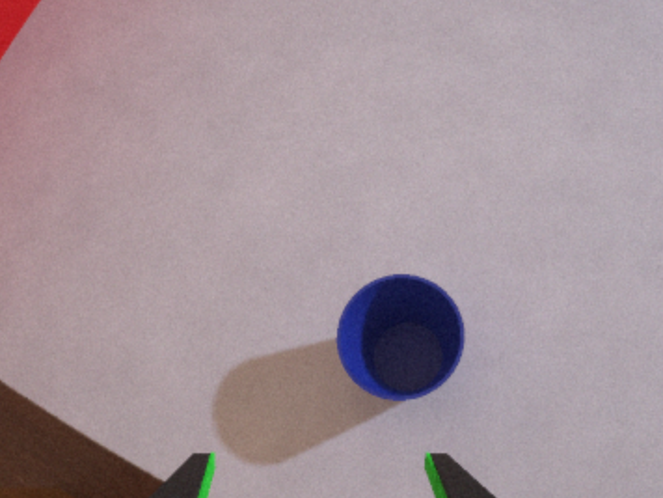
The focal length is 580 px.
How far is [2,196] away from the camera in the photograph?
64.5cm

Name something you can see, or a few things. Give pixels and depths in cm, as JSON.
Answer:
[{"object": "cup", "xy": [401, 336], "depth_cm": 48.3}]

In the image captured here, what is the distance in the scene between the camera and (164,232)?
1.877 feet

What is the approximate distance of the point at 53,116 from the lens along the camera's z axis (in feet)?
2.206

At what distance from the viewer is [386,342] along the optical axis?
1.588 ft

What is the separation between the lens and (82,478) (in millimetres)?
1193

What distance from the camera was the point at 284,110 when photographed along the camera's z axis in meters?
0.595

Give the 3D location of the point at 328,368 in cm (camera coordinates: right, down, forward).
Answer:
(-0.2, 10.2, 49.0)

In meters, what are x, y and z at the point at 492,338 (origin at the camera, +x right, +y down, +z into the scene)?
(0.136, 0.073, 0.471)

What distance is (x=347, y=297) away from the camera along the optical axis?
0.509m

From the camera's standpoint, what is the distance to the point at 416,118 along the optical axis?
560 mm
